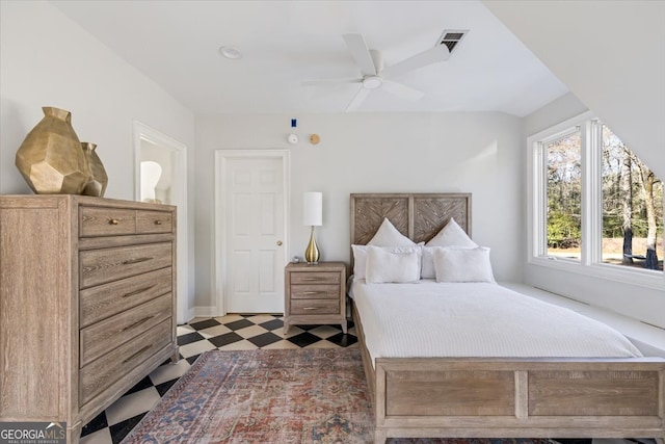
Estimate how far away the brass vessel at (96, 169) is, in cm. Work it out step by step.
Edges: (93, 143), (95, 196)
Actual size ≈ 34.2 cm
Apparent size = √((95 - 93)² + (196 - 143)²) = 53 px
Focal length ≈ 270 px
Distance from the camera = focal length · actual size / apparent size = 270 · 34.2 / 53 = 174.2 cm
